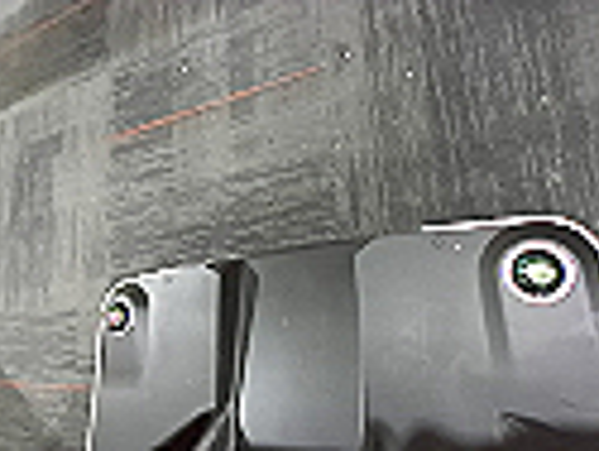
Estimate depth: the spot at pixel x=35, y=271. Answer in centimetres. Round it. 117 centimetres.
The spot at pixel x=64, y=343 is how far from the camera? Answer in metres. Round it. 1.07 metres.
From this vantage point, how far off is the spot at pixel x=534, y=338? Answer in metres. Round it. 0.37 metres.
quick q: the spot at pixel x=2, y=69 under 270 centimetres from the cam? Yes.
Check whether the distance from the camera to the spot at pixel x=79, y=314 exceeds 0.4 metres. Yes.
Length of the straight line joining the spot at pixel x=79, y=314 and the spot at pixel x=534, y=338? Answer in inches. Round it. 41 inches.
